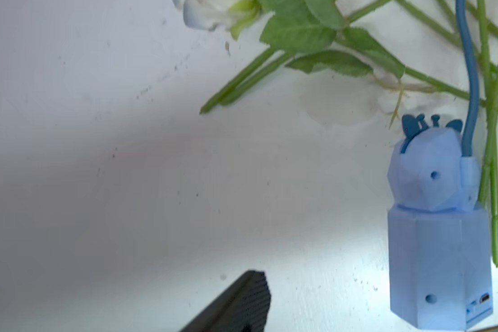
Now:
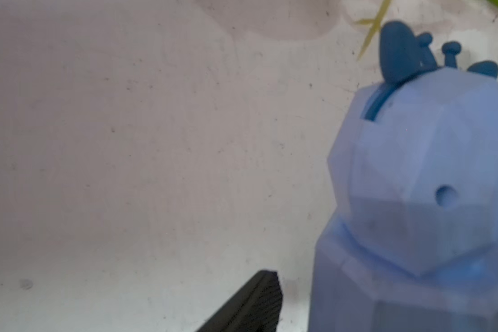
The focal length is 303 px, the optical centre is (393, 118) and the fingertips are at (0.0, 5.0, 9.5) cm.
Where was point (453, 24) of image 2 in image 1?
[434, 104]
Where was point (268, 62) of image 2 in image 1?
[344, 136]
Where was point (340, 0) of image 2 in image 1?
[376, 101]
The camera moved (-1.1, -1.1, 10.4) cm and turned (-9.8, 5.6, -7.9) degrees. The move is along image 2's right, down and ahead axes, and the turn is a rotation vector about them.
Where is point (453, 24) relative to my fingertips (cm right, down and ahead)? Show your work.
Same point in image 1: (434, 104)
Lens distortion: small
With the camera's turn undone = (434, 104) rotated by (9.8, -5.6, 7.9) degrees = (410, 55)
Disparity in x = 410 - 453 = -43 px
Pixels from centre = 410 - 393 = 17 px
Depth = (focal length * move right - pixels from centre * move ahead) / disparity = (303 * (-1.1) - 17 * 10.4) / (-43) = (-333.3 - 176.8) / (-43) = -510.1 / (-43) = 11.9 cm
Right of the camera ~ 2.3 cm
Down from the camera ~ -3.5 cm
From the fingertips = (right, down, depth) - fingertips = (2.3, -3.5, 11.9) - (0.0, 5.0, 9.5) = (2.3, -8.5, 2.4) cm
If I closed now, would that point be between the fingertips? no
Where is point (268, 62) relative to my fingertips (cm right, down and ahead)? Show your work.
Same point in image 1: (344, 136)
Lens distortion: small
With the camera's turn undone = (344, 136) rotated by (9.8, -5.6, 7.9) degrees = (314, 75)
Disparity in x = 314 - 268 = 46 px
Pixels from centre = 314 - 393 = -79 px
Depth = (focal length * move right - pixels from centre * move ahead) / disparity = (303 * (-1.1) - (-79) * 10.4) / 46 = (-333.3 - (-821.6)) / 46 = 488.3 / 46 = 10.6 cm
Right of the camera ~ -4.4 cm
Down from the camera ~ -1.8 cm
From the fingertips = (right, down, depth) - fingertips = (-4.4, -1.8, 10.6) - (0.0, 5.0, 9.5) = (-4.4, -6.8, 1.1) cm
If I closed now, would that point be between the fingertips? no
